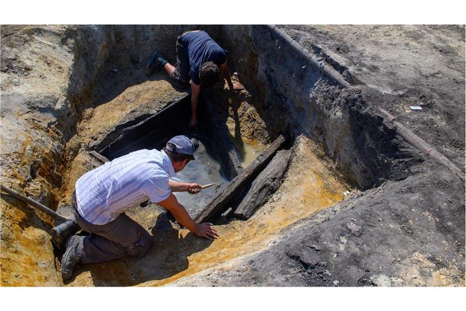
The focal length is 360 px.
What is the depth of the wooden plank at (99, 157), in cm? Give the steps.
Edge pixels: (90, 151), (106, 162)
Physical size ≈ 31.0 cm
Apparent size = sqrt((106 - 90)^2 + (162 - 151)^2) = 19 px
Depth = focal length * physical size / apparent size = 360 * 31.0 / 19 = 587.4 cm
